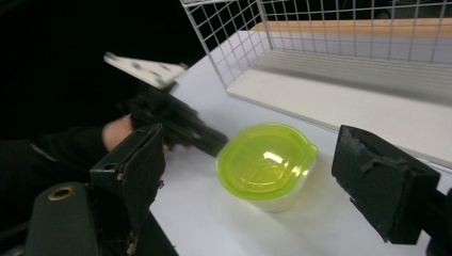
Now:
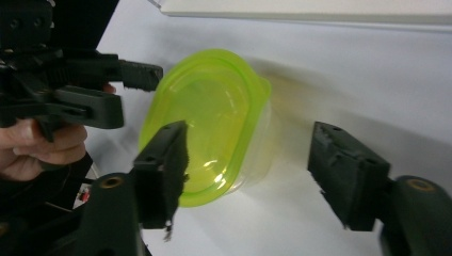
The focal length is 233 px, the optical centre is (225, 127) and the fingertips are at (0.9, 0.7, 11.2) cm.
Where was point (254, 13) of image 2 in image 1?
[297, 114]
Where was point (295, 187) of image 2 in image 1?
[311, 218]
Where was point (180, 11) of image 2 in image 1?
[241, 95]
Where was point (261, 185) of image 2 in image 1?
[286, 213]
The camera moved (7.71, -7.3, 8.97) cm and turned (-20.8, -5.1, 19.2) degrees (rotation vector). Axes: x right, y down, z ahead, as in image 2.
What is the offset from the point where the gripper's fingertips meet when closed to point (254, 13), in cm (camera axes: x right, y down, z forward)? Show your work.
In image 1: (297, 114)
Lens distortion: small
Without the rotation = (297, 114) rotated by (20.8, 5.1, -19.2) degrees = (305, -9)
Disparity in x = 305 - 254 = 51 px
Pixels from centre = 305 - 225 = 80 px
Depth = (focal length × move right - pixels from centre × move ahead) / disparity = (233 × 7.71 - 80 × 8.97) / 51 = (1796.43 - 717.6) / 51 = 1078.83 / 51 = 21.2 cm
Right of the camera = (x - centre x) × depth / focal length = (254 - 225) × 21.2 / 233 = 2.6 cm
Down from the camera = (y - centre y) × depth / focal length = (13 - 127) × 21.2 / 233 = -10.4 cm
Offset = (right, down, depth) - fingertips = (2.6, -10.4, 21.2) - (0.9, 0.7, 11.2) = (1.7, -11.1, 10.0) cm
If I closed now, would that point be between the fingertips? no
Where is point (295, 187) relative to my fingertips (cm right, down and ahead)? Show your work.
In image 1: (311, 218)
Lens distortion: small
Without the rotation = (311, 218) rotated by (20.8, 5.1, -19.2) degrees = (342, 97)
Disparity in y = 97 - 187 = -90 px
Pixels from centre = 97 - 127 = -30 px
Depth = (focal length × move down - pixels from centre × move ahead) / disparity = (233 × (-7.3) - (-30) × 8.97) / (-90) = (-1700.9 - (-269.1)) / (-90) = -1431.8 / (-90) = 15.9 cm
Right of the camera = (x - centre x) × depth / focal length = (295 - 225) × 15.9 / 233 = 4.8 cm
Down from the camera = (y - centre y) × depth / focal length = (187 - 127) × 15.9 / 233 = 4.1 cm
Offset = (right, down, depth) - fingertips = (4.8, 4.1, 15.9) - (0.9, 0.7, 11.2) = (3.9, 3.4, 4.7) cm
If I closed now, would that point be between the fingertips? no
